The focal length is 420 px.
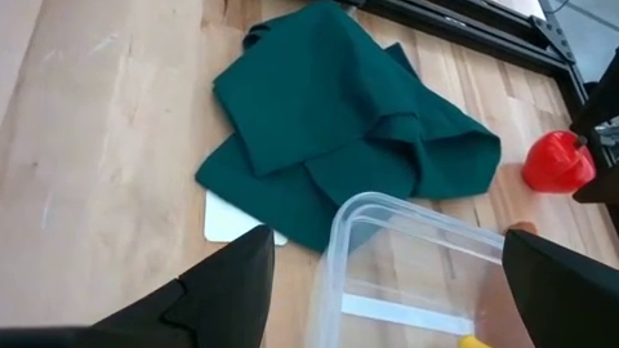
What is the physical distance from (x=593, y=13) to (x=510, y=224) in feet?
11.69

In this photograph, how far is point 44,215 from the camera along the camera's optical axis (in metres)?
0.22

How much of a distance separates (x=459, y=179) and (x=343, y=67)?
129 millimetres

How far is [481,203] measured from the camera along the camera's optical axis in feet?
1.15

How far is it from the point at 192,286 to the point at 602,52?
11.541 ft

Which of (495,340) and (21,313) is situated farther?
(495,340)

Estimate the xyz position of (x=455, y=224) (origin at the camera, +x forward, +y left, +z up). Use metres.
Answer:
(0.230, -0.082, -0.029)

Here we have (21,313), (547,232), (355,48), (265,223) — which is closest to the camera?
(21,313)

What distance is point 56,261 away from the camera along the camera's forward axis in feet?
0.69

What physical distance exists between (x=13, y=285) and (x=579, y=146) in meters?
0.41

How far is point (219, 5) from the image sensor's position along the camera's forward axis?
1.070 ft

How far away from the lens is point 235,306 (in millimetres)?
77

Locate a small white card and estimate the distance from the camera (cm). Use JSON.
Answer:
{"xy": [237, 213], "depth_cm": 25.6}

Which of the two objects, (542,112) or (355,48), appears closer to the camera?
(355,48)

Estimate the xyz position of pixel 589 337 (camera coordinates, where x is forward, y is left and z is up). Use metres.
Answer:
(0.074, -0.052, -0.031)

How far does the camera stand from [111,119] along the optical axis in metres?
0.25

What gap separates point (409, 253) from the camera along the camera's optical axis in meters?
0.29

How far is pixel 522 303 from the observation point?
0.314 ft
